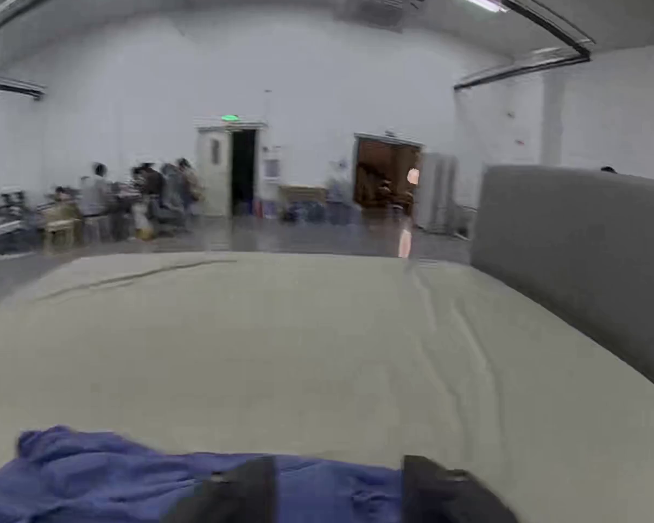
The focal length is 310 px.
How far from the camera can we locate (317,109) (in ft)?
21.957

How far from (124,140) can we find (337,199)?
208.18 inches

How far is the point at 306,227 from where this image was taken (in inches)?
234.94

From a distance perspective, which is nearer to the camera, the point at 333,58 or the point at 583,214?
the point at 583,214

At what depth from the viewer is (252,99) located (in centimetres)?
641.7

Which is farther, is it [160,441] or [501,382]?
[501,382]

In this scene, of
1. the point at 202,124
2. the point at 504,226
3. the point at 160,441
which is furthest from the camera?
the point at 202,124

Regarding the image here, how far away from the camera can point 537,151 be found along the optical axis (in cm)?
628.0

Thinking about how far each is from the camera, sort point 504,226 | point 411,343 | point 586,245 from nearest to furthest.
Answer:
point 411,343
point 586,245
point 504,226

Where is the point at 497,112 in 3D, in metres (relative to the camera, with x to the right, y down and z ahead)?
(4.530, -4.313, 7.170)

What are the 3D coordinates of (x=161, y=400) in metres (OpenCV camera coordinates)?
(-0.250, 0.194, 0.383)

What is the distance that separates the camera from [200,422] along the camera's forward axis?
0.350 meters

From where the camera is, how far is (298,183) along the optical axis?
7041 mm

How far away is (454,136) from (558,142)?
9.046ft

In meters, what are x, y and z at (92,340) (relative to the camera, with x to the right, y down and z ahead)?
(-0.502, 0.142, 0.522)

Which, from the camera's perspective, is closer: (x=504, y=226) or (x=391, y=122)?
(x=504, y=226)

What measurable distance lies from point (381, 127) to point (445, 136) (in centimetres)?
168.9

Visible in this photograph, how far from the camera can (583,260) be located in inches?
29.62

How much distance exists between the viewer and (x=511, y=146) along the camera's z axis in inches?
283.34

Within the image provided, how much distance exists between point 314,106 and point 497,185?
641.3 centimetres

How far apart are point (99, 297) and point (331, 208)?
594.0cm

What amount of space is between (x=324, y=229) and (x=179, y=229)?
102.77 inches

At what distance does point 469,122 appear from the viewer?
7.185m
